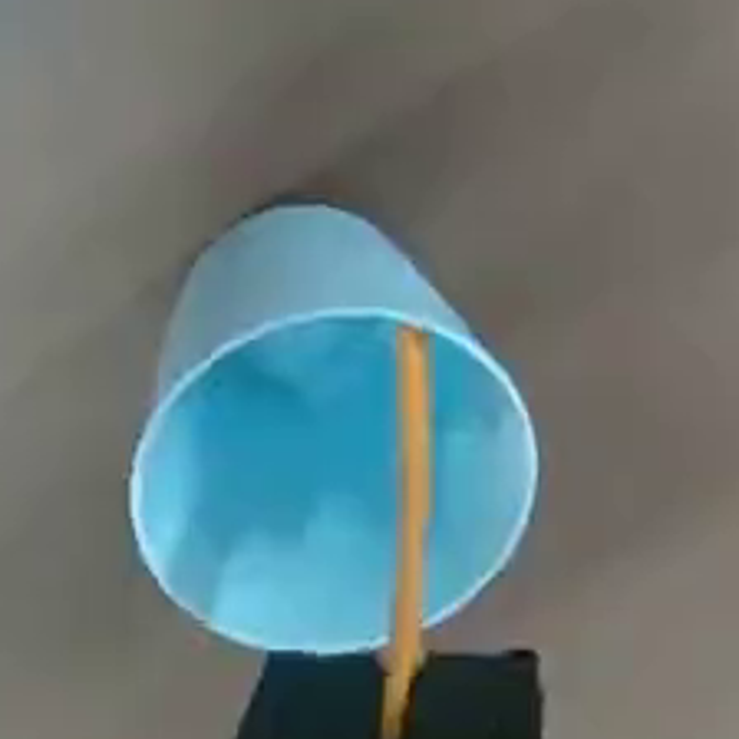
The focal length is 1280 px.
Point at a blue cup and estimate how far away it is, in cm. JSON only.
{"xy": [265, 470], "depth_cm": 29.6}
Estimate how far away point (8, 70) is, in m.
0.27
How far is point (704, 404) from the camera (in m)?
0.35
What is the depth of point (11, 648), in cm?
33.5
